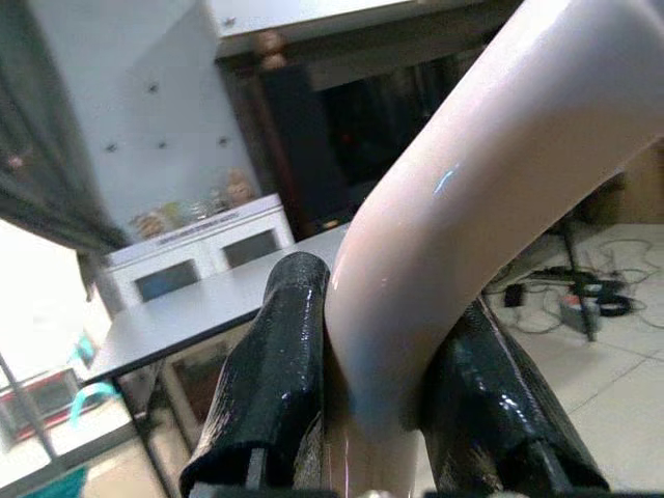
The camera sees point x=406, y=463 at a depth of 3.1 in.
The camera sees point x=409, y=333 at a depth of 2.5 in.
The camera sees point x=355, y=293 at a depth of 2.5 in.
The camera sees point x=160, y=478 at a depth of 38.6 in.
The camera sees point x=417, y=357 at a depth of 2.6 in.
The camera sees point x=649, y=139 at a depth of 2.5 in.
